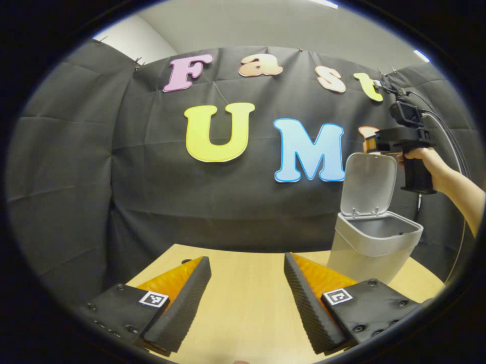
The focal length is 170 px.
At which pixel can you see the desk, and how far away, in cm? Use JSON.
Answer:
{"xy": [242, 303], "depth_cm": 37.7}

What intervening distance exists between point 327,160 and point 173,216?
33.30 inches

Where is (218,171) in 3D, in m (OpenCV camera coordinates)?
(-0.115, -0.056, 0.752)

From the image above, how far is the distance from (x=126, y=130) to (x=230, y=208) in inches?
34.90

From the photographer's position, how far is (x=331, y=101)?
0.68 m

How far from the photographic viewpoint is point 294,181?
2.341 ft

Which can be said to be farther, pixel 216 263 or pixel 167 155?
pixel 167 155

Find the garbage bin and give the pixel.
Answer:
(375, 243)

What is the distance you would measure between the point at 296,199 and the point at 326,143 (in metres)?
0.34

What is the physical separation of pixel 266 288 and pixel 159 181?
77.3 centimetres

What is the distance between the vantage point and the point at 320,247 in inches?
27.69

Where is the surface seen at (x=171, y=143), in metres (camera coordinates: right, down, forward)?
(-0.373, -0.235, 0.776)

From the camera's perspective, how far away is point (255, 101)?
0.72 m

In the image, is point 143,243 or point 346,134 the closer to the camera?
point 346,134

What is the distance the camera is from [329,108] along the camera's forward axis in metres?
0.68

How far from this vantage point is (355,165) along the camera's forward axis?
1.312 feet

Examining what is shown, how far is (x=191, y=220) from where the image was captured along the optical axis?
0.78 metres

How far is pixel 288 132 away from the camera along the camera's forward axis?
0.71 metres
